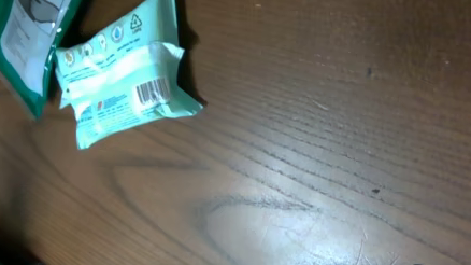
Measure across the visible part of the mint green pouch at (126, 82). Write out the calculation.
True size ≈ 7.1 cm
Opposite edges: (109, 24), (140, 124)
Size in pixels = √((140 − 109)² + (124 − 24)²) = 105 px
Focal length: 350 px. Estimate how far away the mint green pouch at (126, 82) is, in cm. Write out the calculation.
Distance = focal length × true size ÷ size in pixels = 350 × 7.1 ÷ 105 = 23.7 cm
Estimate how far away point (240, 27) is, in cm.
21.7
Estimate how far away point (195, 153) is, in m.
0.257
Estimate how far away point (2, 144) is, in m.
0.376
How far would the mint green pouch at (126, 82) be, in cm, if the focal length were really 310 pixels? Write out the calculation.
Distance = focal length × true size ÷ size in pixels = 310 × 7.1 ÷ 105 = 21.0 cm
